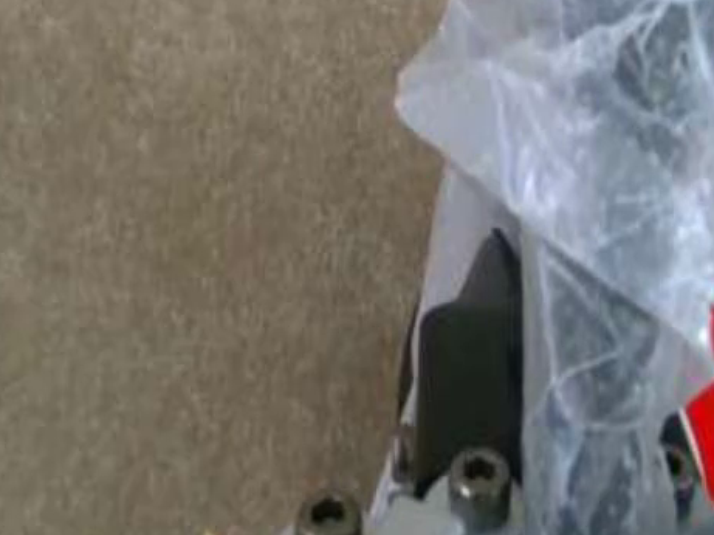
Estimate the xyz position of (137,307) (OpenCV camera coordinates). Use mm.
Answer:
(-101, 14, 367)

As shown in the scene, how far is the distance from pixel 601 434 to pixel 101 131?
1.106 ft

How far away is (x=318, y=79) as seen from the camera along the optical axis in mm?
415

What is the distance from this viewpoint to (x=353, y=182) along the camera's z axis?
403 mm

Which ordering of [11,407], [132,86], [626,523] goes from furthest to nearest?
[132,86]
[11,407]
[626,523]

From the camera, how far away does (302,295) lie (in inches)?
15.05

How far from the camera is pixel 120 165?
383mm

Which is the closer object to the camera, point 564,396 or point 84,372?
point 564,396

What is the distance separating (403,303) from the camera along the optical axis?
39.1 centimetres

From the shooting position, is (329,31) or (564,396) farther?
(329,31)

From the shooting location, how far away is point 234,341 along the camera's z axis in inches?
14.60

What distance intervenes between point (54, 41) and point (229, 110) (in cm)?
8.7

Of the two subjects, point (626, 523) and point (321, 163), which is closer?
point (626, 523)

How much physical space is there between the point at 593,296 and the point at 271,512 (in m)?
0.28

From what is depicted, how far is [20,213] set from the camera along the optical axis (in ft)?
1.21

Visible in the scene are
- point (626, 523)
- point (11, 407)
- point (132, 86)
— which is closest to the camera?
point (626, 523)

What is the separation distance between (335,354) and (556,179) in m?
0.28

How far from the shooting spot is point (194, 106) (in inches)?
15.65

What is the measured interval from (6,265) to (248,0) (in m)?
0.16

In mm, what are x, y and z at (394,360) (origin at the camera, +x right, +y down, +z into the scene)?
(20, 35, 382)

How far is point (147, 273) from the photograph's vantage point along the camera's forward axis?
37.2cm

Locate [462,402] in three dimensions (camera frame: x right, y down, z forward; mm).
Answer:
(16, 15, 113)

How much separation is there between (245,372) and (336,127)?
0.11m
